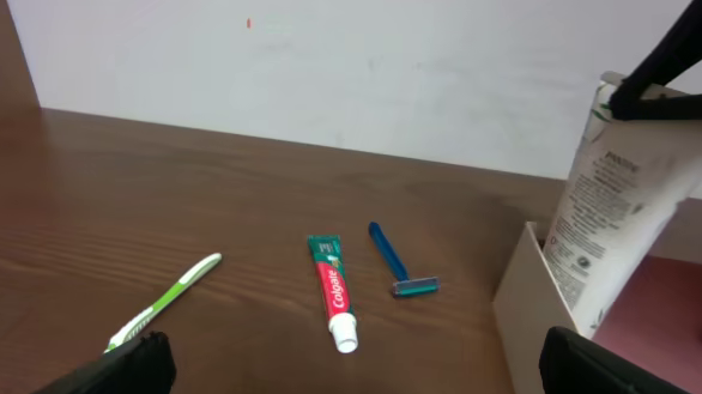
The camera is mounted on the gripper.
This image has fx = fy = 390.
Q: If the picture were rotated 90 degrees to the left, would the toothpaste tube near x=325, y=244 sit above or below the white tube near x=645, y=161?
A: below
Q: If this picture were rotated 180 degrees, would the white tube near x=645, y=161 end up to the right or left of the toothpaste tube near x=325, y=244?
A: left
Q: A robot must reject the incorrect claim about distance to the camera. Which does it reject: the white tube near x=645, y=161 is nearer or the toothpaste tube near x=325, y=244 is nearer?
A: the toothpaste tube is nearer
Q: Suppose the photo is turned upside down. Does the toothpaste tube near x=325, y=244 end up nearer the top than the white tube near x=645, y=161?
A: yes
